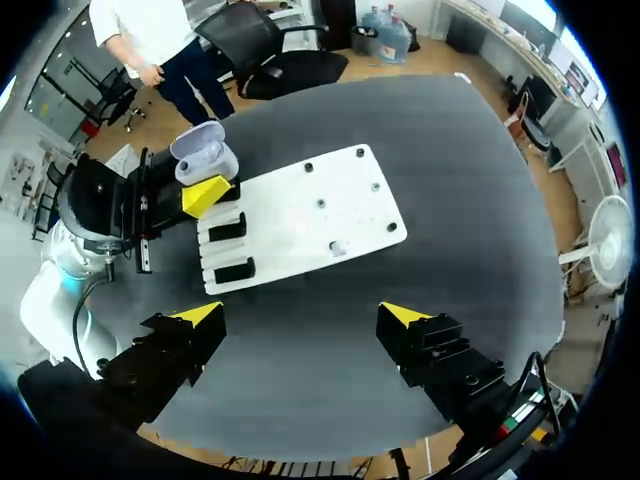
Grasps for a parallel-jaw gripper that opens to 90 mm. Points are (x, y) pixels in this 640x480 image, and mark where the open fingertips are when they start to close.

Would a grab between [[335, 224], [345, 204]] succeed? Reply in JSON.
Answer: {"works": false, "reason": "misses"}

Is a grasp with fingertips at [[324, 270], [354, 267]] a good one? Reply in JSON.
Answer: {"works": false, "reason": "slips"}

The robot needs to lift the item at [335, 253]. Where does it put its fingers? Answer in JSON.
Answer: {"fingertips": [[325, 252], [353, 250]]}

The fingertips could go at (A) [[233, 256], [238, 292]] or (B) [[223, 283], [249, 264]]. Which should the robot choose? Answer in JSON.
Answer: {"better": "A", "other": "finger_hits_object"}

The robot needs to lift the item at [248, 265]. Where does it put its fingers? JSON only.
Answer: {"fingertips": [[235, 258], [243, 288]]}

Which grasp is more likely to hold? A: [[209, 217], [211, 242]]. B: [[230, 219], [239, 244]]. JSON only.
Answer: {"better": "B", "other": "finger_hits_object"}

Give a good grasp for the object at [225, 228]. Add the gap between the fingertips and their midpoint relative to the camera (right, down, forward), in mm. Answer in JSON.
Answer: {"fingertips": [[231, 220], [235, 246]], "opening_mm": 41, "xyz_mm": [-108, -1, 291]}

